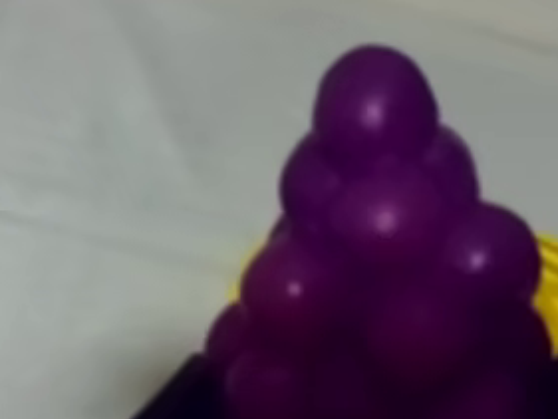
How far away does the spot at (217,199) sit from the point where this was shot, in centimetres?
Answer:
The spot at (217,199) sits about 42.8cm away.
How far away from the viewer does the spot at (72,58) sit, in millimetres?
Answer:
Approximately 462mm.
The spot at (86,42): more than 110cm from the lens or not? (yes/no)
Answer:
No
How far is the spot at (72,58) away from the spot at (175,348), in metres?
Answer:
approx 0.192m
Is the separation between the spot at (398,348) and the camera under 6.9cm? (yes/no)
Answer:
No
